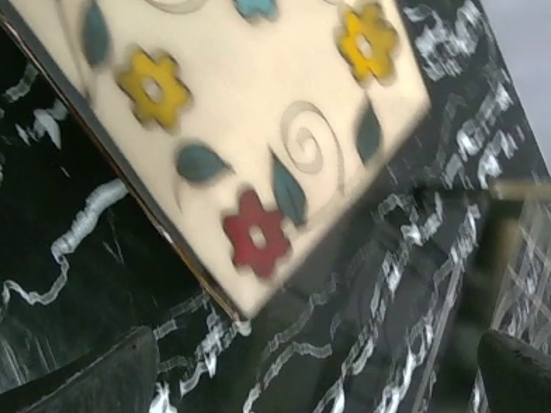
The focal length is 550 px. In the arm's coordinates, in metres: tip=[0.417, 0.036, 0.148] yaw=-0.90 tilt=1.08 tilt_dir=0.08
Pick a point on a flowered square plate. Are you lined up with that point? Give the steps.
Flowered square plate: at (238, 68)
Spot straight below the gripper: (104, 302)
Offset right in the image ≈ 0.053 m
Offset up in the image ≈ 0.110 m
Image right, in the arm's axes = (cos(yaw), sin(yaw)) = (cos(-0.90), sin(-0.90)) = (0.622, -0.783)
Image up, in the arm's axes = (-sin(yaw), cos(yaw)) = (0.783, 0.622)
Move = offset right * image right + offset up * image up = 0.053 * (0.622, -0.783) + 0.110 * (0.783, 0.622) = (0.119, 0.027) m
Goal = tip + move = (0.417, 0.036) + (0.119, 0.027) = (0.536, 0.063) m
Distance to move = sqrt(0.119^2 + 0.027^2) = 0.122 m
Lined up (within 0.02 m)? 0.122 >= 0.02, so no
